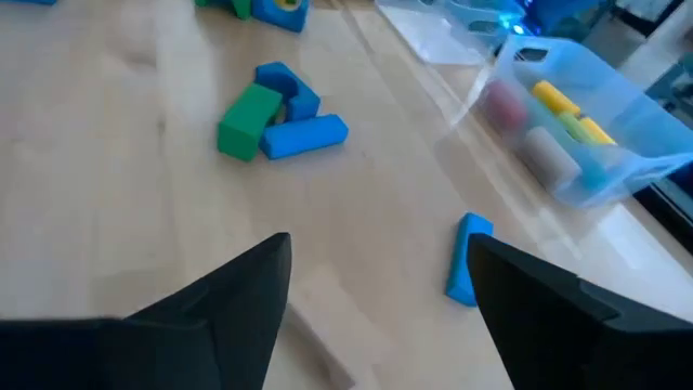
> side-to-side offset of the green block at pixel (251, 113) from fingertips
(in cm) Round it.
Left: 8 centimetres
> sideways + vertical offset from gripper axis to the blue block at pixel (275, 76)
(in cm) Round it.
Left: 7 centimetres and up: 4 centimetres
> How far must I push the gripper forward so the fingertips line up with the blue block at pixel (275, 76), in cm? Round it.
24 centimetres
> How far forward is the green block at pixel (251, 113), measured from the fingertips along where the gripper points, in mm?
183 millimetres
